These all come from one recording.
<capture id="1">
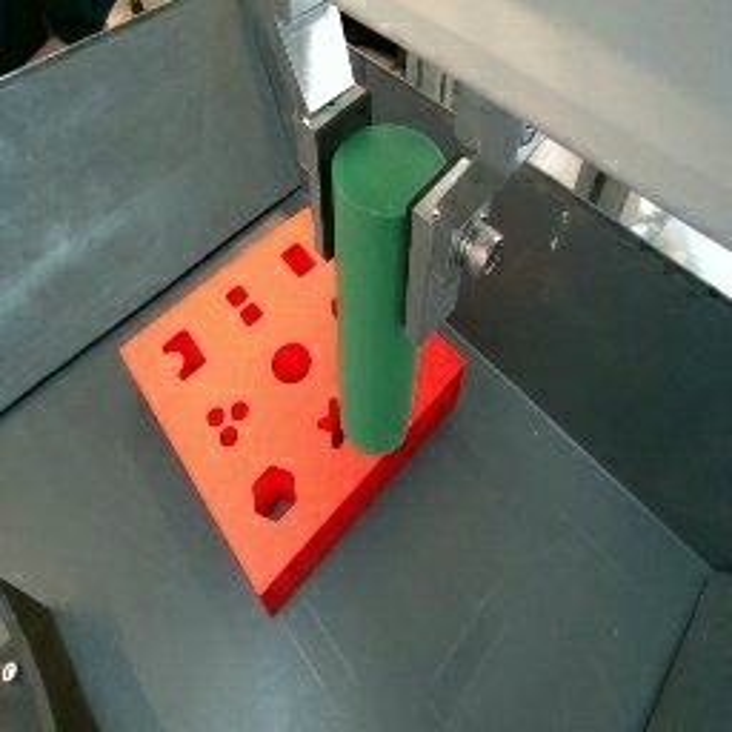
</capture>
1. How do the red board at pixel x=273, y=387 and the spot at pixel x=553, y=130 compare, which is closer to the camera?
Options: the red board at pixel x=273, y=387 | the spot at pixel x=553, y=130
the spot at pixel x=553, y=130
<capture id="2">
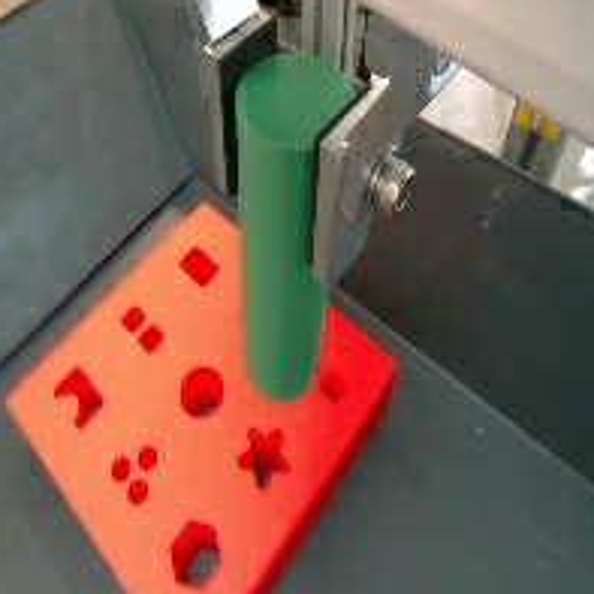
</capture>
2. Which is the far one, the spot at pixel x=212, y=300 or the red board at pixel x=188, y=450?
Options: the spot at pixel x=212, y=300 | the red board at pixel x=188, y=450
the spot at pixel x=212, y=300
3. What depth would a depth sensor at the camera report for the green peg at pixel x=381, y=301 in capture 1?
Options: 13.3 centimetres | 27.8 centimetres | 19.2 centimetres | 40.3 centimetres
13.3 centimetres
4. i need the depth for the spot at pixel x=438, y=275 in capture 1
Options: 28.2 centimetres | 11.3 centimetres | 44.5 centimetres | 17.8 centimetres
11.3 centimetres
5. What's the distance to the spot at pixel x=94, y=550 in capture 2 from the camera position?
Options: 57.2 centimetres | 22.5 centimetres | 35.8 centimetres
35.8 centimetres
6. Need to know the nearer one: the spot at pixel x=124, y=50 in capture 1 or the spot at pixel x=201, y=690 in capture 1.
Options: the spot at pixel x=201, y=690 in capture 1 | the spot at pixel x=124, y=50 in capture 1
the spot at pixel x=201, y=690 in capture 1
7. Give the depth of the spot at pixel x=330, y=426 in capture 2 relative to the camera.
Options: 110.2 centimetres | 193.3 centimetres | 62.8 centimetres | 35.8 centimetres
35.8 centimetres
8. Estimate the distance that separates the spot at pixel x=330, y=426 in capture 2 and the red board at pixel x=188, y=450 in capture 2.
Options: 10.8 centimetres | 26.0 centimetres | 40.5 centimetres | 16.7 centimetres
10.8 centimetres
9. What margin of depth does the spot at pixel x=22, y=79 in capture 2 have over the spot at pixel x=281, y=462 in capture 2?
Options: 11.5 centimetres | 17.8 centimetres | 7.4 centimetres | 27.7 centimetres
11.5 centimetres
